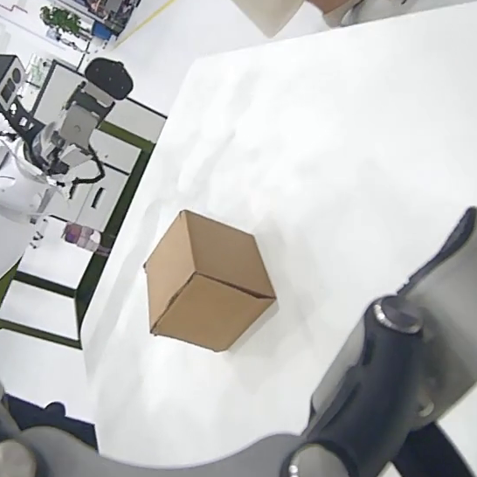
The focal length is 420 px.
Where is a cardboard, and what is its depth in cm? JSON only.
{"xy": [206, 273], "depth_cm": 34.4}
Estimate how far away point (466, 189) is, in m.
0.240
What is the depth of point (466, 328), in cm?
7.5
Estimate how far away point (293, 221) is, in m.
0.377
